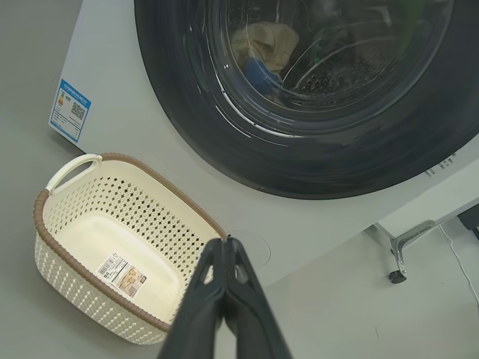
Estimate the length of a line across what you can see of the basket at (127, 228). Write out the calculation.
Physical size ~ 23.8 cm
Edge pixels: (74, 305), (162, 178)
Size in pixels = sqrt((162 - 74)**2 + (305 - 178)**2) = 155 px
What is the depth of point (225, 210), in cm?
58.2
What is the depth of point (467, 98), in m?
0.344
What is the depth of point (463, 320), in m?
1.430
